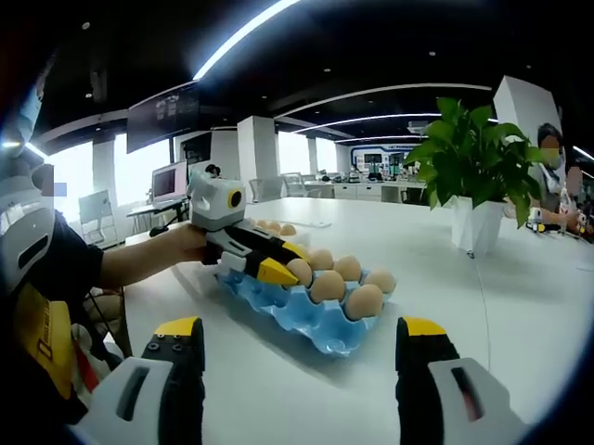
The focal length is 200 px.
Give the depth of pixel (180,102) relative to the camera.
Pixel (180,102) is at a depth of 81.3 cm.
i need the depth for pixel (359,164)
The camera sees pixel (359,164) at a depth of 545.1 cm.
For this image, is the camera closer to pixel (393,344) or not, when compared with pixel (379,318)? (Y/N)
Y
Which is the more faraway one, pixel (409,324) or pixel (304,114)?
Comparing pixel (304,114) and pixel (409,324), the more distant object is pixel (304,114).
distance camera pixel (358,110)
The camera sees pixel (358,110) at a depth of 407.3 cm.
